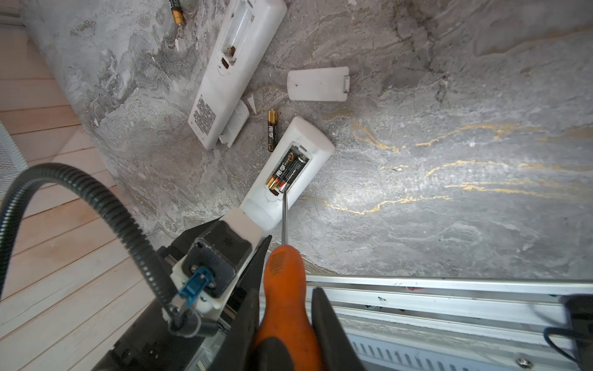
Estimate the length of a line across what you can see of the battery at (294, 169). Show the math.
Actual size ≈ 4.2 cm
Opposite edges: (280, 190), (304, 156)
Size in pixels = √((304 − 280)² + (190 − 156)²) = 42 px
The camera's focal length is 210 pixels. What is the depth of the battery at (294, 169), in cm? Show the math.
Depth = focal length × actual size / size in pixels = 210 × 4.2 / 42 = 21.0 cm
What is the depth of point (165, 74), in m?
0.296
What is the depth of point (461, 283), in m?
0.187
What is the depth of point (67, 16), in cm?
38.6
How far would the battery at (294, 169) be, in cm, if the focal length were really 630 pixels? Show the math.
Depth = focal length × actual size / size in pixels = 630 × 4.2 / 42 = 63.0 cm
